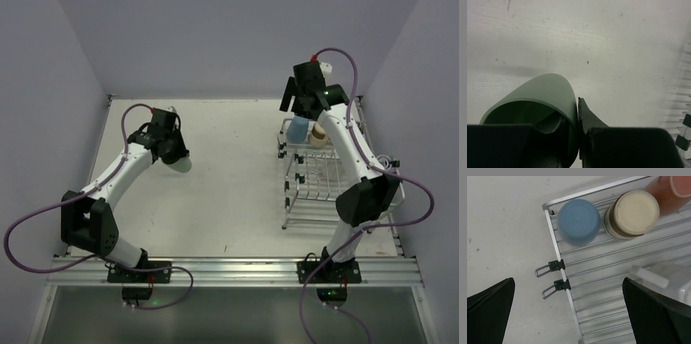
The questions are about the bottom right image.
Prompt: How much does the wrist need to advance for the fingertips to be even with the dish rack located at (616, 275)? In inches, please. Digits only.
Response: 5.5

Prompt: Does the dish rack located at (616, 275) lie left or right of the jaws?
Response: right

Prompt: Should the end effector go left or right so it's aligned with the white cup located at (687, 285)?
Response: right

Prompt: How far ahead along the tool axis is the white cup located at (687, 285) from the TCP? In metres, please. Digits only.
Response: 0.042

